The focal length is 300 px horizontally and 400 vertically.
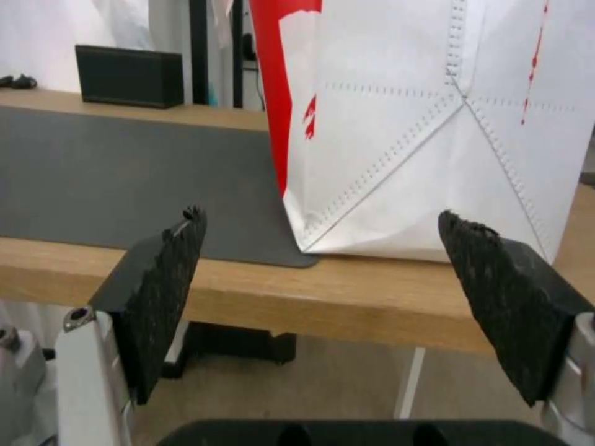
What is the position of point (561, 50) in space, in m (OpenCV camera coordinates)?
(0.170, -0.083, 0.193)

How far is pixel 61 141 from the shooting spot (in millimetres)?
472

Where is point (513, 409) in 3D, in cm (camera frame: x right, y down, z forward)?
(82.9, 54.1, 115.2)

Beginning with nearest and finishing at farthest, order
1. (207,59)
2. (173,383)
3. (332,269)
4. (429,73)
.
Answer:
1. (429,73)
2. (332,269)
3. (207,59)
4. (173,383)

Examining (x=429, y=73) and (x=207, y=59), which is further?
(x=207, y=59)

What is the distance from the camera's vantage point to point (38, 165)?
0.391 metres

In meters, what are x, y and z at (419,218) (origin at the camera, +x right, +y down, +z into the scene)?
(0.090, -0.002, 0.224)

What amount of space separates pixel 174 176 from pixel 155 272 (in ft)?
1.084

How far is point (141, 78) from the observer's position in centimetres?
71.6

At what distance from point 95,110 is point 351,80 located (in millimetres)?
675

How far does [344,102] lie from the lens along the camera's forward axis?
20.9 centimetres

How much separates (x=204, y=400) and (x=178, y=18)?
989 millimetres

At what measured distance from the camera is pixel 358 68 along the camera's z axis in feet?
0.667

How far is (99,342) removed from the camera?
2.72 inches

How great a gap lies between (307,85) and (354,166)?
0.180ft

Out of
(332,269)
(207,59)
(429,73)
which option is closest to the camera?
(429,73)

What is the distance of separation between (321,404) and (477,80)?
1107mm

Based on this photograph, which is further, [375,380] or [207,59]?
[375,380]

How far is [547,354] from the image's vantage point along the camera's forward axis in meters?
0.080

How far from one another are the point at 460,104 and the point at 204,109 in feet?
2.212

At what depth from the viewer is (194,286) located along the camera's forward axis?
0.723 feet

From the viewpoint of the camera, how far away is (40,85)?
0.854 meters

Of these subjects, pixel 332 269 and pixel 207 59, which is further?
pixel 207 59
